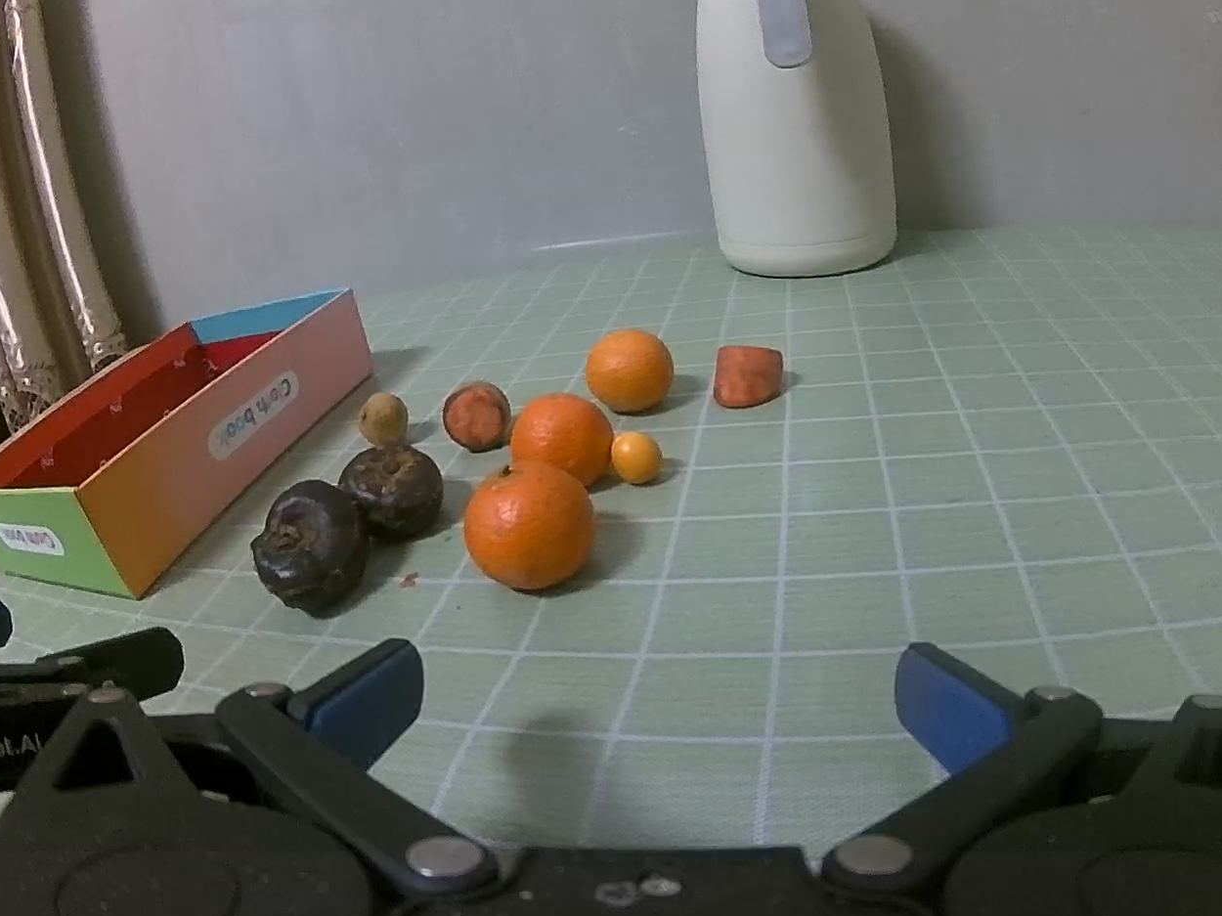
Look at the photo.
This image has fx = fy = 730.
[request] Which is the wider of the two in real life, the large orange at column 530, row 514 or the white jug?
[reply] The white jug.
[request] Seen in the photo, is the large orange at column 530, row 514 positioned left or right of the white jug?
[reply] Left.
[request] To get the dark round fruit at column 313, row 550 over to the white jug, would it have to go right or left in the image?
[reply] Right.
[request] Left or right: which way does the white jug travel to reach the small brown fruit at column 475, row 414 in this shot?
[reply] Left.
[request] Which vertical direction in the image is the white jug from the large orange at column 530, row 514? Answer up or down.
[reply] Up.
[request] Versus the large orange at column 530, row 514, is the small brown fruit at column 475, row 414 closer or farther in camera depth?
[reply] Farther.
